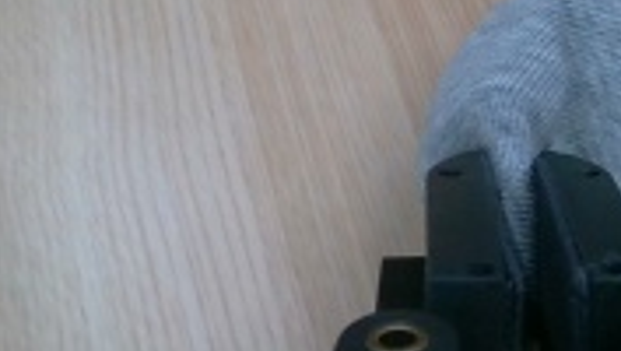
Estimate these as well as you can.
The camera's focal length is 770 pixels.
sensor-to-pixel (x=121, y=198) distance:
0.14 m
Euclidean pixel (x=292, y=36)–pixel (x=121, y=198):
0.04 m
viewer distance to pixel (x=103, y=282):
0.13 m
